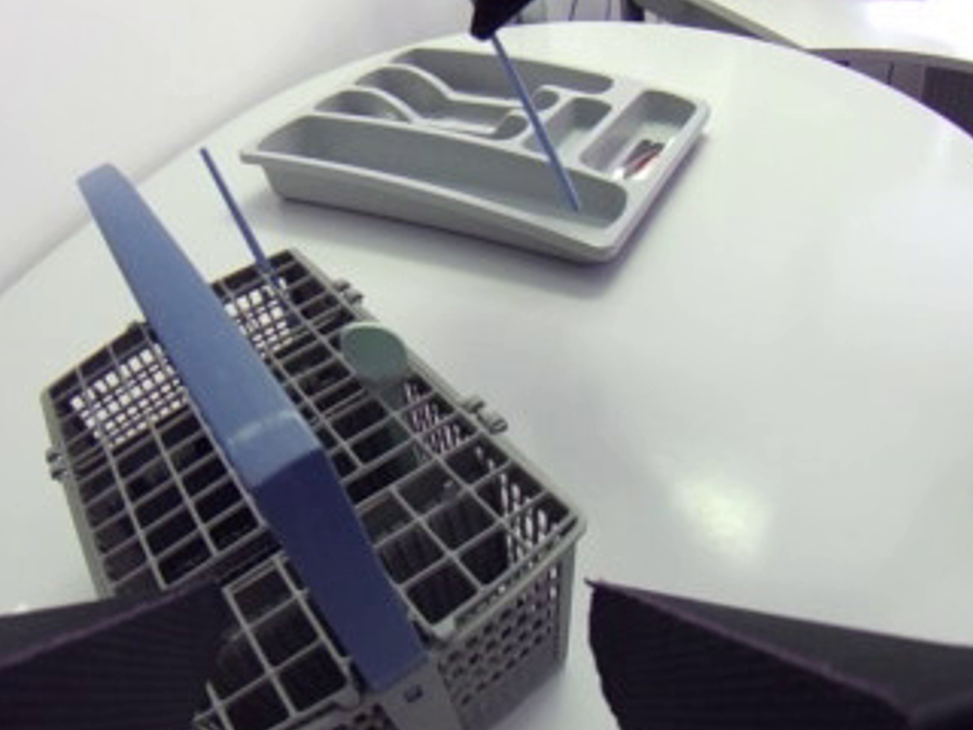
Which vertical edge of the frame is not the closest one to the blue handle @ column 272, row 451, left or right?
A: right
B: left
A

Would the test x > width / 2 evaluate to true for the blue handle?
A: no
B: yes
A

